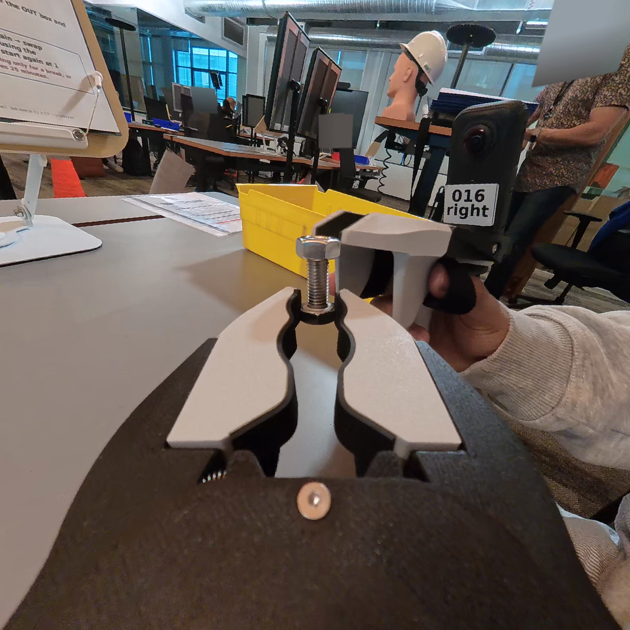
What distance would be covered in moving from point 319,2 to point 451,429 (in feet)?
21.521

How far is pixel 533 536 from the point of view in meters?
0.049

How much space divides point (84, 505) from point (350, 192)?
13.232 feet

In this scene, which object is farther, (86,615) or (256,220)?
(256,220)

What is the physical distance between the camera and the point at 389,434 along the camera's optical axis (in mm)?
65

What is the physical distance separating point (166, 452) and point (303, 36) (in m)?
1.374

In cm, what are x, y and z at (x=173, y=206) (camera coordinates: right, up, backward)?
(-32.0, 24.9, -63.6)

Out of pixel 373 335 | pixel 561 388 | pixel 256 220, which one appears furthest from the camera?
pixel 256 220

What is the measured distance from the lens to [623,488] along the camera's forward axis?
1.072 m

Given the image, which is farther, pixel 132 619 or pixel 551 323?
pixel 551 323

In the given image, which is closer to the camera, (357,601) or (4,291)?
(357,601)

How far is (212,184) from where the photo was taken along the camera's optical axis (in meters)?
3.238

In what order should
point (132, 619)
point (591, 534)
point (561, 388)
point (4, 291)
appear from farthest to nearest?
1. point (4, 291)
2. point (591, 534)
3. point (561, 388)
4. point (132, 619)

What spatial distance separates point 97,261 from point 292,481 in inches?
17.02

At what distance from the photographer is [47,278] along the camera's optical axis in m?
0.317

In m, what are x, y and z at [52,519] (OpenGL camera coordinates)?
(-0.131, -0.101, -0.144)

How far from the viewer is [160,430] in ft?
0.220

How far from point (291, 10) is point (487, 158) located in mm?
6862

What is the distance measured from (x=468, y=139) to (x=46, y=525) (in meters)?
0.335

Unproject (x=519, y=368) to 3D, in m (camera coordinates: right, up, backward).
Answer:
(0.158, -0.040, -0.214)

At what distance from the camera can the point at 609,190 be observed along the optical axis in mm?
4487

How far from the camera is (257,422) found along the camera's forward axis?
68 millimetres

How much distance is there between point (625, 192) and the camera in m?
4.255
